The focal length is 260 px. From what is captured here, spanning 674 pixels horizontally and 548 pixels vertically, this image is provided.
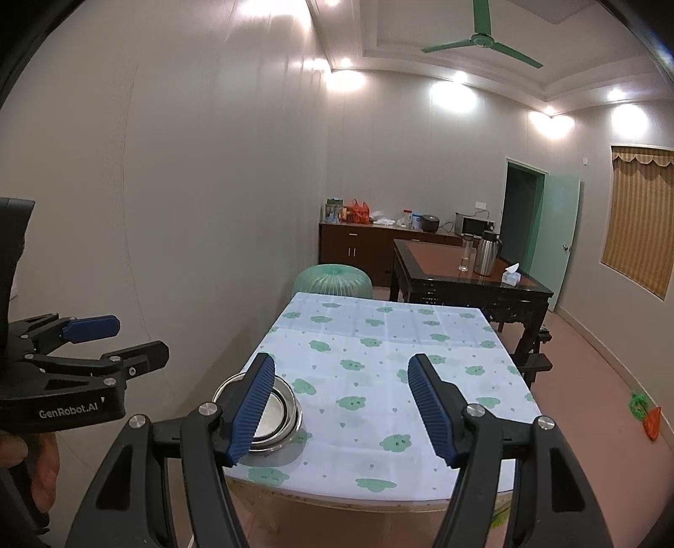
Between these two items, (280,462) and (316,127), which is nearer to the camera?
(280,462)

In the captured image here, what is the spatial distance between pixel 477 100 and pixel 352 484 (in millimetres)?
4265

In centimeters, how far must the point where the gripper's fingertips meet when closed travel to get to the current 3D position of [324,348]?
63.4

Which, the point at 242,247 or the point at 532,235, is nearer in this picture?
the point at 242,247

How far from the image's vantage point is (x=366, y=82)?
2.693 metres

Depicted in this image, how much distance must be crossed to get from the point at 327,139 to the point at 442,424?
140.76 inches

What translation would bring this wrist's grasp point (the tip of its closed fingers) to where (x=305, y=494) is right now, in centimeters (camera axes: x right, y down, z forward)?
(-5.9, 30.4, 20.1)

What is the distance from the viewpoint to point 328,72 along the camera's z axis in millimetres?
2442

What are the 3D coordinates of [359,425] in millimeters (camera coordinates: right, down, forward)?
(42, 285, 495)

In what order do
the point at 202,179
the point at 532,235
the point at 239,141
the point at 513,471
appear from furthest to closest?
the point at 532,235, the point at 239,141, the point at 202,179, the point at 513,471

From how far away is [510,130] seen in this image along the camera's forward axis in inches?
104.21

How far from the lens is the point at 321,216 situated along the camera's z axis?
3.140 meters

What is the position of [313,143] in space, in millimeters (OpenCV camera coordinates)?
(-256, -1451, 2253)

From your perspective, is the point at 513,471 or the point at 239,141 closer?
the point at 513,471

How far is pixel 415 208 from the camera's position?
325.3cm

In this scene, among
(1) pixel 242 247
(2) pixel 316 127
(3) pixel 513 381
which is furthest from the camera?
(2) pixel 316 127

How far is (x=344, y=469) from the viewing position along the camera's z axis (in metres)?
0.389

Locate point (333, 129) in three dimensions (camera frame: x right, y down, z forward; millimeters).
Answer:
(-82, -2146, 2975)

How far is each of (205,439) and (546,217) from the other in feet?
14.532

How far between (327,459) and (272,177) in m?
1.419

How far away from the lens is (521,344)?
1.384 meters

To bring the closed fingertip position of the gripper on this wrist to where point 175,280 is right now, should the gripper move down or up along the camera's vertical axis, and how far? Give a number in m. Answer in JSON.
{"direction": "up", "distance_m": 0.068}

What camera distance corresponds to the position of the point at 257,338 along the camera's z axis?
1371 millimetres

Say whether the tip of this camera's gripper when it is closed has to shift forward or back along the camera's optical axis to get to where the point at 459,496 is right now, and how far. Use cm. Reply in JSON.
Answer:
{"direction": "back", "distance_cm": 8.1}

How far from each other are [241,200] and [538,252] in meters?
4.130

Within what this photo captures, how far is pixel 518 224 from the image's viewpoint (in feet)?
10.968

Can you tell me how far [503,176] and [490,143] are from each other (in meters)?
0.529
